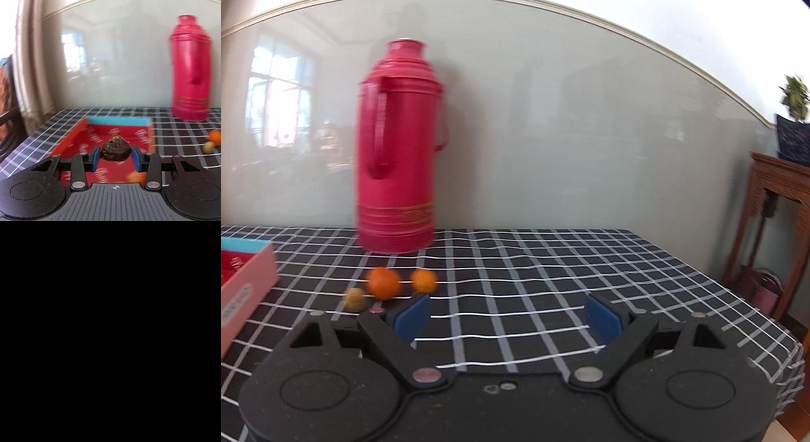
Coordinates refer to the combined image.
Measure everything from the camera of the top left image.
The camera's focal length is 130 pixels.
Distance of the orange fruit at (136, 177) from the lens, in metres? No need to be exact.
About 0.16 metres.
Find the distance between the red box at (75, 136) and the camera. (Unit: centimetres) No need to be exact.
About 27 centimetres.
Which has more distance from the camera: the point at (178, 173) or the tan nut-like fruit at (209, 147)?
The tan nut-like fruit at (209, 147).
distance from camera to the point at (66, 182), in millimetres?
About 192 millimetres.
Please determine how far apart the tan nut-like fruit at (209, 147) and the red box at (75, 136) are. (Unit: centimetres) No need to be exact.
About 30 centimetres.
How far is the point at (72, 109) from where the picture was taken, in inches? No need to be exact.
About 23 inches.
